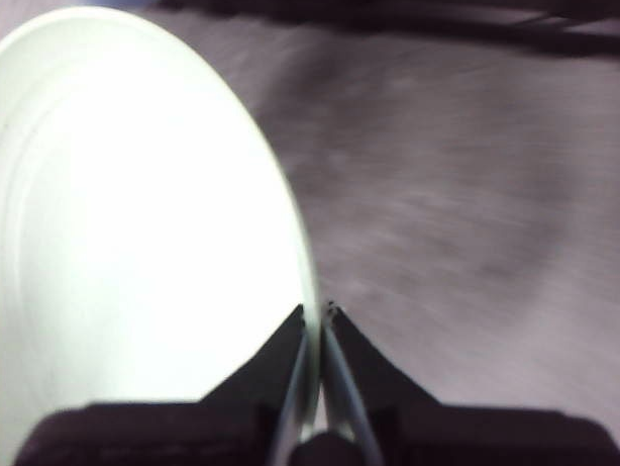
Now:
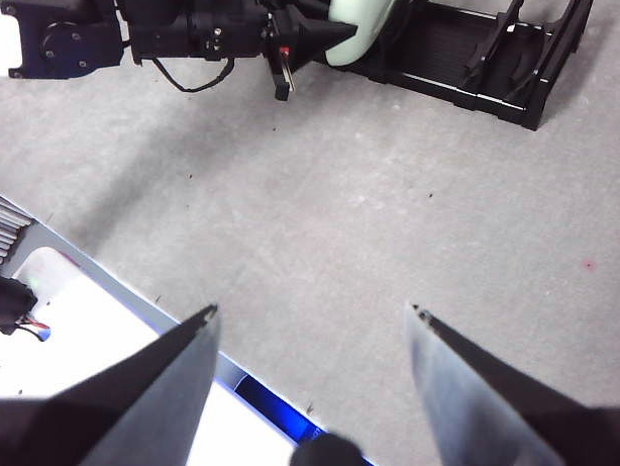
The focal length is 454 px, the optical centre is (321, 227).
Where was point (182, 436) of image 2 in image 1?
on the gripper
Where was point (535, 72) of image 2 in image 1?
out of view
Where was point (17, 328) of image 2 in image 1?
out of view
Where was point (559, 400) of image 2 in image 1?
on the gripper
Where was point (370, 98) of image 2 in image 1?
[347, 73]
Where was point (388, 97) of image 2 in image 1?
[381, 64]
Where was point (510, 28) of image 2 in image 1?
out of view
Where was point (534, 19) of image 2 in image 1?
out of view
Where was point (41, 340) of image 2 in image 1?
out of view
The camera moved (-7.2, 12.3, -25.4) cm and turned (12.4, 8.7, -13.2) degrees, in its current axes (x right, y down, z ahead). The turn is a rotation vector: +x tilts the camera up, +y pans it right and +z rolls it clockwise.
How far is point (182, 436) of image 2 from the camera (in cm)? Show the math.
Same point in image 1: it moves with the camera, so can't triangulate
Estimated depth ≈ 10.2 cm
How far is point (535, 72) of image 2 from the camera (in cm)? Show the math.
Same point in image 1: out of view, so can't triangulate
Estimated depth ≈ 41.3 cm
